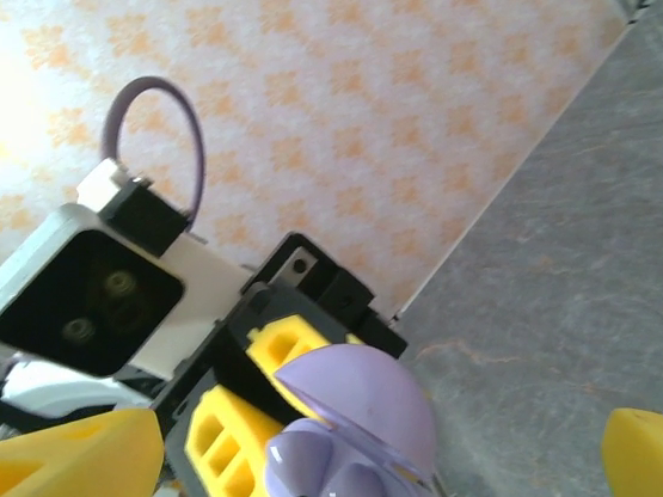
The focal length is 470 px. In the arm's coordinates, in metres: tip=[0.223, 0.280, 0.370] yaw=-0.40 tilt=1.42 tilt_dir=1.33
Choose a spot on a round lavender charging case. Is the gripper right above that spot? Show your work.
Round lavender charging case: pixel (379, 425)
Spot straight below the gripper: (381, 429)
Error right in the image ≈ 0.006 m
Error up in the image ≈ -0.003 m
Image right, in the arm's axes = (cos(yaw), sin(yaw)) = (cos(-0.40), sin(-0.40)) = (0.921, -0.389)
Image up, in the arm's axes = (-sin(yaw), cos(yaw)) = (0.389, 0.921)
Move = error right * image right + error up * image up = 0.006 * (0.921, -0.389) + (-0.003) * (0.389, 0.921) = (0.004, -0.005) m
Goal = tip + move = (0.223, 0.280) + (0.004, -0.005) = (0.227, 0.275) m
Length of the move = sqrt(0.004^2 + (-0.005)^2) = 0.006 m
Lined up (within 0.02 m)? 0.006 < 0.02, so yes
